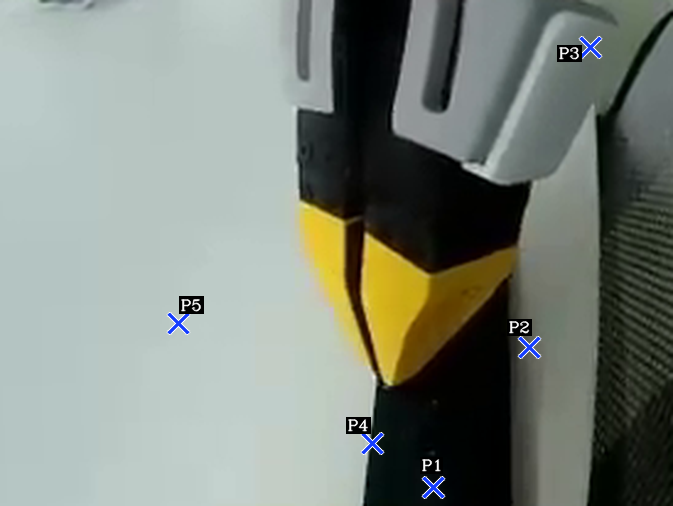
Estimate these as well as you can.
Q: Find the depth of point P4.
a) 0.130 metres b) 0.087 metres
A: a
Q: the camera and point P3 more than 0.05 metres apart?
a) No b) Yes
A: b
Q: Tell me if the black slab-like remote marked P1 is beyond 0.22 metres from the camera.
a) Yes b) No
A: b
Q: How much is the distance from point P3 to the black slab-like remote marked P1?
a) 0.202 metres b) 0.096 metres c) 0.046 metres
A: b
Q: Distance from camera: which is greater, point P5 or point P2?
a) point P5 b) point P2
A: a
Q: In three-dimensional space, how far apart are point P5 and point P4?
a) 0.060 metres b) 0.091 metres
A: b
